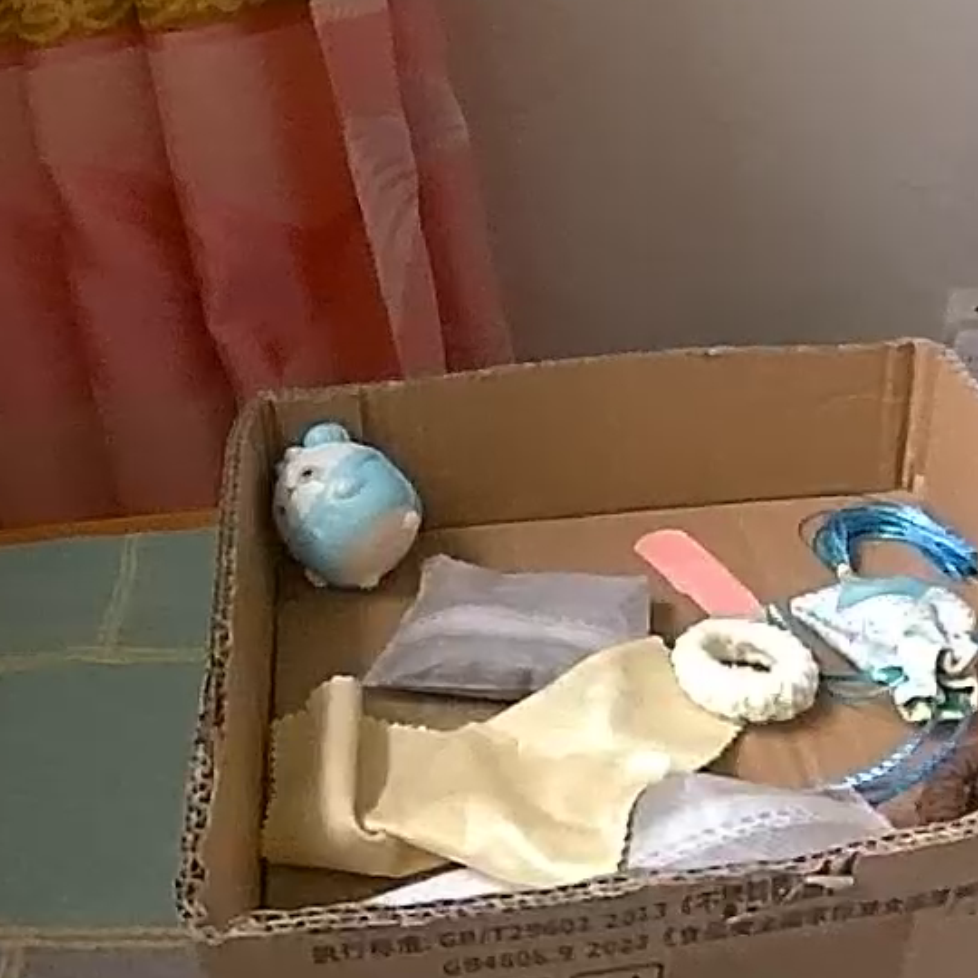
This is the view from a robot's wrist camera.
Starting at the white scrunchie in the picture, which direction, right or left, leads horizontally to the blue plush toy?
Left
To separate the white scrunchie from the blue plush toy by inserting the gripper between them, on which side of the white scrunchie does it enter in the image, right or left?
Left
